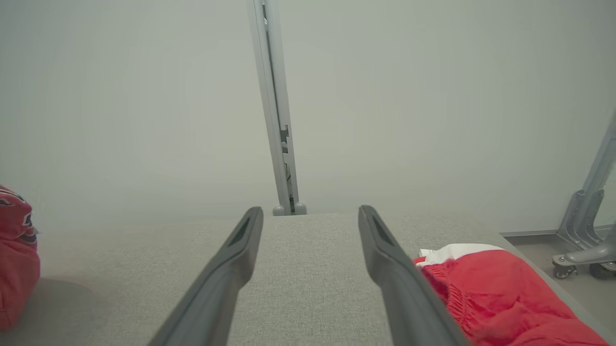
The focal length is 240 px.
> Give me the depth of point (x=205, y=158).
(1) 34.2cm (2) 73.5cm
(2) 73.5cm
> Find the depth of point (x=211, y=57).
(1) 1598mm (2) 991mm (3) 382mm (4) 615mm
(4) 615mm
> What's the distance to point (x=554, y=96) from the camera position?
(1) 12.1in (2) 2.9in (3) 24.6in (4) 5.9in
(3) 24.6in
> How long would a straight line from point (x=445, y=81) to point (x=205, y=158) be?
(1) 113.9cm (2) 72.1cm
(2) 72.1cm
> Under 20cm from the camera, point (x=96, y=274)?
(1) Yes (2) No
(2) No
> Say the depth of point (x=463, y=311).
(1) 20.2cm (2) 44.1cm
(1) 20.2cm
